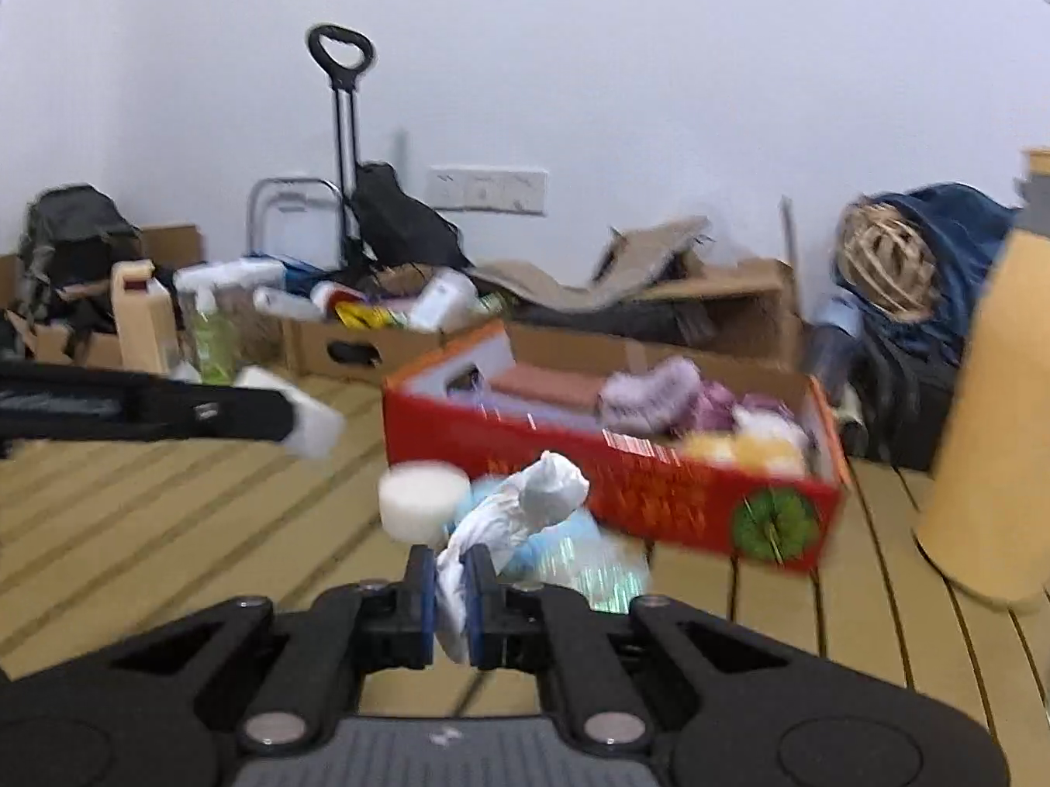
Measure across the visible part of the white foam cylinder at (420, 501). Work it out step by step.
Actual size ≈ 5.1 cm
Opposite edges: (378, 493), (456, 508)
Size in pixels = √((456 − 378)² + (508 − 493)²) = 79 px
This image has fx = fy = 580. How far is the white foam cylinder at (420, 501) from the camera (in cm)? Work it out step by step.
Distance from the camera = focal length × actual size ÷ size in pixels = 580 × 5.1 ÷ 79 = 37.4 cm
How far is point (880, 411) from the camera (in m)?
0.446
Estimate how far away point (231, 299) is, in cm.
63.0
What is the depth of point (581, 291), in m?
0.695
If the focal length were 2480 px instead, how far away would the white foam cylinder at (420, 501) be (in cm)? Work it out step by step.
Distance from the camera = focal length × actual size ÷ size in pixels = 2480 × 5.1 ÷ 79 = 160.1 cm
